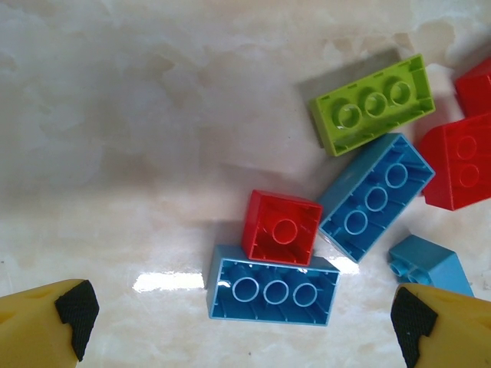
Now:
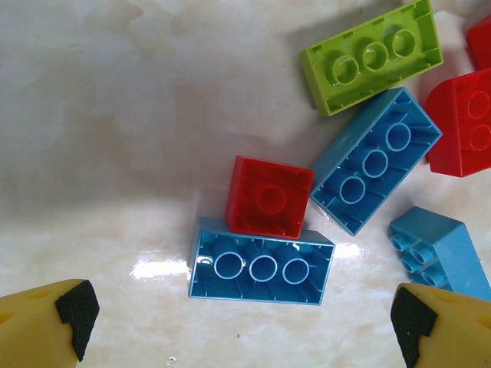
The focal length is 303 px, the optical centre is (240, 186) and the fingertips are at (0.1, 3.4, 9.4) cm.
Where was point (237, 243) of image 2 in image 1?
[251, 268]
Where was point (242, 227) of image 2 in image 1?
[259, 255]
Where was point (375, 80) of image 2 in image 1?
[376, 124]
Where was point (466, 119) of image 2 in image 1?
[456, 159]
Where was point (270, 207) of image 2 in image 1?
[283, 237]
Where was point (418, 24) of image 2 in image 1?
[413, 76]
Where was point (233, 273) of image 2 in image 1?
[249, 296]
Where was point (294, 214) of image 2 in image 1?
[304, 243]
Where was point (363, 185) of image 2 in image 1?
[365, 218]
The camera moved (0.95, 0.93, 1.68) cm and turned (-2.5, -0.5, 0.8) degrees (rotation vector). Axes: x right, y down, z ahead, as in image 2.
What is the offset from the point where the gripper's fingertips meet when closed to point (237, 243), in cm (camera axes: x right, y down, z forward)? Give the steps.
In image 1: (251, 268)
Lens distortion: small
Corrected for the turn = (251, 268) rotated by (2.5, 0.5, -0.8) degrees = (255, 254)
Shift in x = 255 - 237 = 18 px
Pixels from centre = 255 - 240 = 15 px
Depth = (focal length * move right - pixels from centre * move ahead) / shift = (303 * 0.95 - 15 * 1.68) / 18 = (287.85 - 25.2) / 18 = 262.65 / 18 = 14.6 cm
Right of the camera = (x - centre x) * depth / focal length = (237 - 240) * 14.6 / 303 = -0.1 cm
Down from the camera = (y - centre y) * depth / focal length = (243 - 186) * 14.6 / 303 = 2.7 cm
Offset = (right, down, depth) - fingertips = (-0.1, 2.7, 14.6) - (0.1, 3.4, 9.4) = (-0.2, -0.7, 5.2) cm
If I closed now, would that point be between the fingertips? no
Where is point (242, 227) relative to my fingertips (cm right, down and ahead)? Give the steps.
In image 1: (259, 255)
Lens distortion: small
Corrected for the turn = (259, 255) rotated by (2.5, 0.5, -0.8) degrees = (262, 241)
Shift in x = 262 - 242 = 20 px
Pixels from centre = 262 - 240 = 22 px
Depth = (focal length * move right - pixels from centre * move ahead) / shift = (303 * 0.95 - 22 * 1.68) / 20 = (287.85 - 36.96) / 20 = 250.89 / 20 = 12.5 cm
Right of the camera = (x - centre x) * depth / focal length = (242 - 240) * 12.5 / 303 = 0.1 cm
Down from the camera = (y - centre y) * depth / focal length = (227 - 186) * 12.5 / 303 = 1.7 cm
Offset = (right, down, depth) - fingertips = (0.1, 1.7, 12.5) - (0.1, 3.4, 9.4) = (0.0, -1.7, 3.1) cm
If I closed now, would that point be between the fingertips? no
